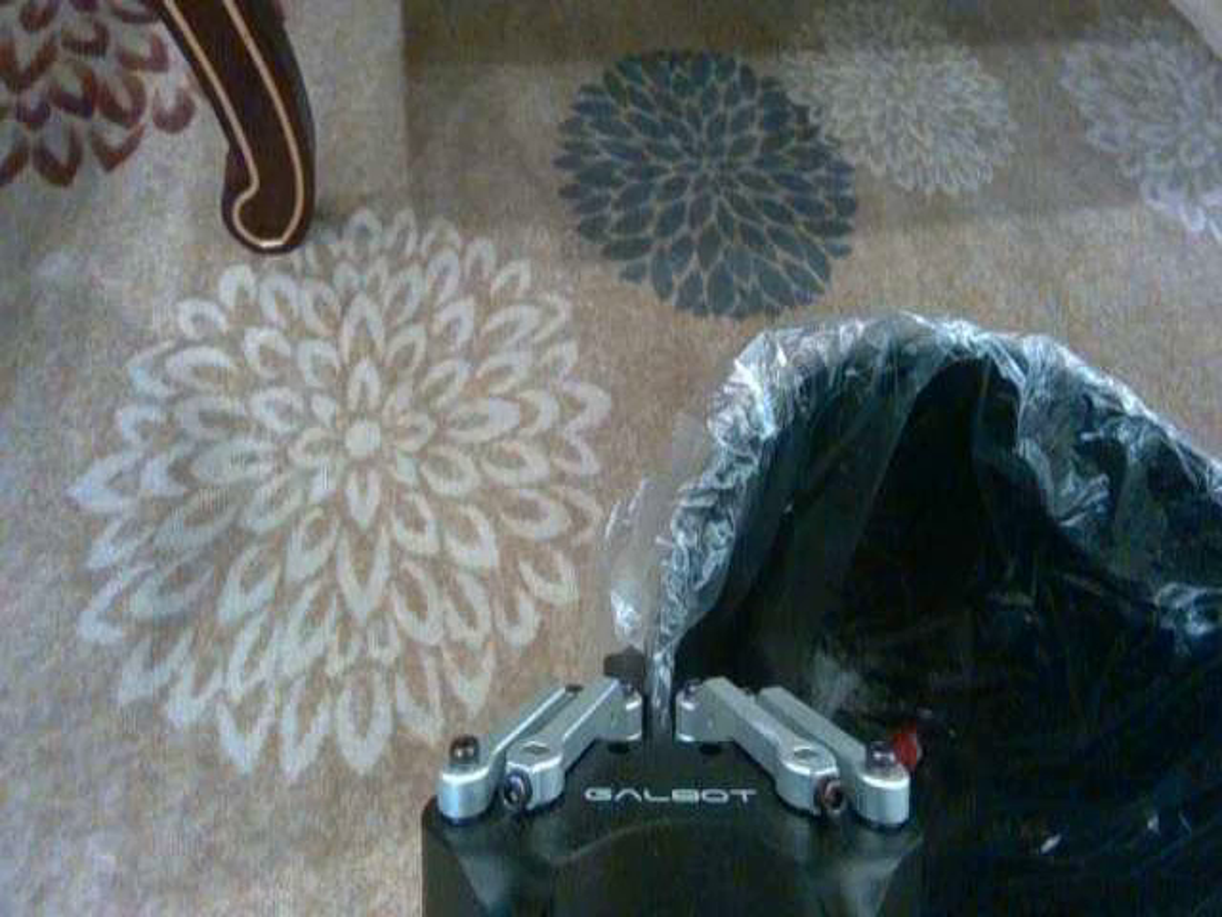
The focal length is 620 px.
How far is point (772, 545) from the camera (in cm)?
22.2
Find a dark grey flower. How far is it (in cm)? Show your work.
Pixel: (711, 186)
Edges: (574, 110), (840, 255)
Size in the image = sqrt((840 - 574)**2 + (255 - 110)**2) = 303 px
Real size ~ 34.8 cm
Distance from the camera = focal length * real size / size in the image = 620 * 34.8 / 303 = 71.2 cm
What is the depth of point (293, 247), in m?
0.62
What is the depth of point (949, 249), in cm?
74.2
